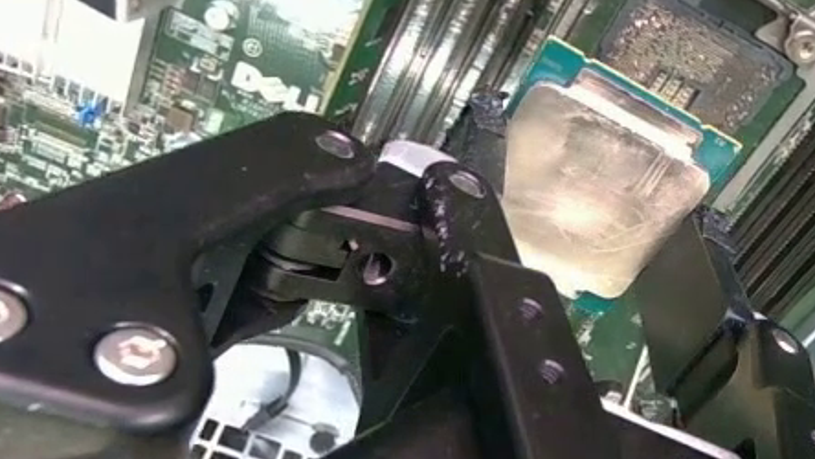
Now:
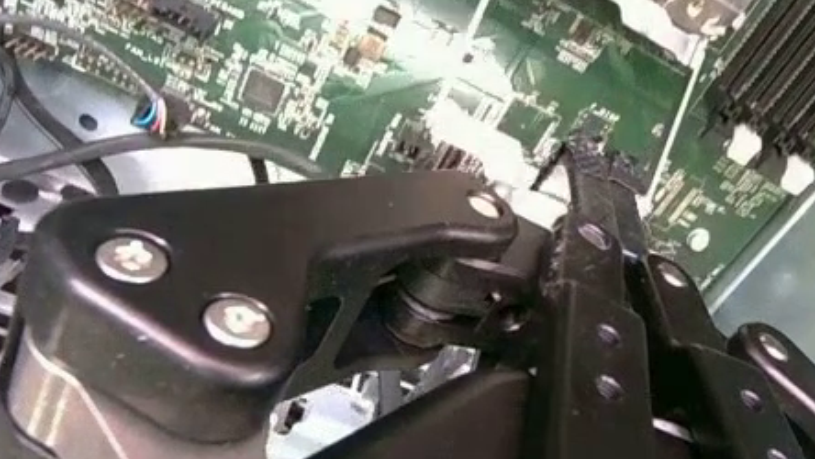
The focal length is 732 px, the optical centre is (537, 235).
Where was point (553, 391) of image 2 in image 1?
on the gripper
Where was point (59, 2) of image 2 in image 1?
hidden
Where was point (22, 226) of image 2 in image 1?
hidden
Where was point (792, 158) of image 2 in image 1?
hidden
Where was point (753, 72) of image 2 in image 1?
hidden
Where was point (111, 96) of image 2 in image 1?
hidden
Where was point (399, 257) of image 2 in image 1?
on the gripper
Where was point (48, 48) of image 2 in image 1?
hidden
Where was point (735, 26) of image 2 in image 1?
hidden
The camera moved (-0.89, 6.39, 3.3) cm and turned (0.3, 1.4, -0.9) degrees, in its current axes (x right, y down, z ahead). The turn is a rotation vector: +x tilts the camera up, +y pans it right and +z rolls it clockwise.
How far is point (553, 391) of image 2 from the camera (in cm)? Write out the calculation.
Match in image 1: it moves with the camera, so can't triangulate
Depth by eye ~ 7.8 cm
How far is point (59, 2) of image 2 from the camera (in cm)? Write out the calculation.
Match in image 1: hidden, so can't triangulate
Depth by eye ~ 20.3 cm
